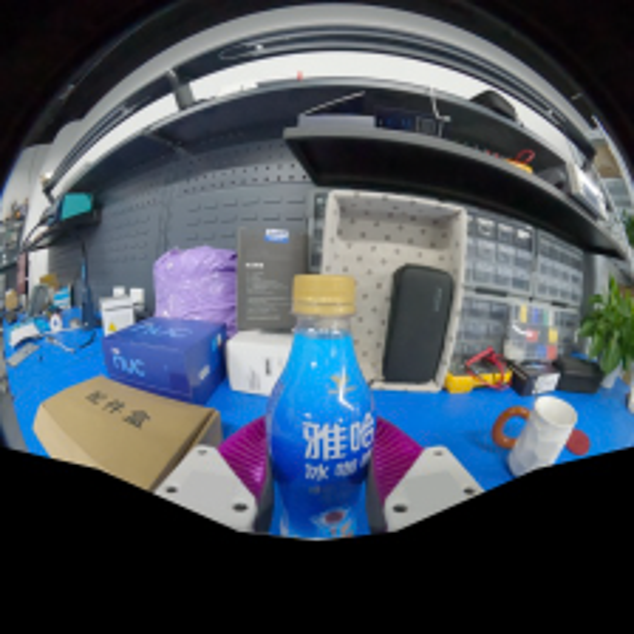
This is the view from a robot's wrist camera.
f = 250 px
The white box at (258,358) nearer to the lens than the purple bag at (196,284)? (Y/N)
Y.
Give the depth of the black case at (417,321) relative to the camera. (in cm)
Approximately 40.8 centimetres.
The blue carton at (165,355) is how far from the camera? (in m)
Approximately 0.301 metres.
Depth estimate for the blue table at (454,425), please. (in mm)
Approximately 317 millimetres.
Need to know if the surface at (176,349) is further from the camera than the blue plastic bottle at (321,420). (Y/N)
Y.
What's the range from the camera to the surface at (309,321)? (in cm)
Approximately 10.4 centimetres.
